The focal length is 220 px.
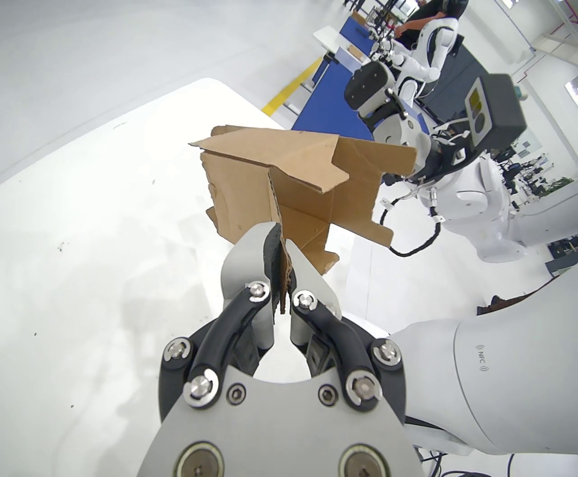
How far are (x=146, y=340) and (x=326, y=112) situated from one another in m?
1.161

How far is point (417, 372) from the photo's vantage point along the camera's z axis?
36.2cm

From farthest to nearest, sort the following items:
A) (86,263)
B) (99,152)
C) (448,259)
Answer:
(448,259) > (99,152) > (86,263)

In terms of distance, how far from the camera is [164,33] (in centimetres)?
181.0

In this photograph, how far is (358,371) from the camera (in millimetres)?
61

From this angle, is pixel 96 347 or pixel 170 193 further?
pixel 170 193

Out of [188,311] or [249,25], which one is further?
[249,25]

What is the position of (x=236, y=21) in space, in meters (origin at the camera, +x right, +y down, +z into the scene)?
(-0.567, -2.803, 2.547)

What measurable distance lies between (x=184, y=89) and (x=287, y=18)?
446.6 cm

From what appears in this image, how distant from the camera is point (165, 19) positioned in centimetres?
191.9

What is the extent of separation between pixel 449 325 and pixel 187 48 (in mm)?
2711

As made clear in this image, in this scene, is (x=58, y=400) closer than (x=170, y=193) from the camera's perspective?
Yes

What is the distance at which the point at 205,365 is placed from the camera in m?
0.062

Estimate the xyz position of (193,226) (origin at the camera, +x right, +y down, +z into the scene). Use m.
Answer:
(-0.159, -0.032, 0.387)

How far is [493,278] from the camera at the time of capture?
9.613ft

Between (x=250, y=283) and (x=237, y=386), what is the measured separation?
0.037 m

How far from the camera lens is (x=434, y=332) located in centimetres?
38.8

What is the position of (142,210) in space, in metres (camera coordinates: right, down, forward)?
(-0.233, -0.056, 0.356)

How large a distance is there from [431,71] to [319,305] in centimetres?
239.5

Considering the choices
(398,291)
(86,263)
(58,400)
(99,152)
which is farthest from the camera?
(398,291)

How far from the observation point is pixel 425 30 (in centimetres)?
161.9

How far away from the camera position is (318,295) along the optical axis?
0.091 m

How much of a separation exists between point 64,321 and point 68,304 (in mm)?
21
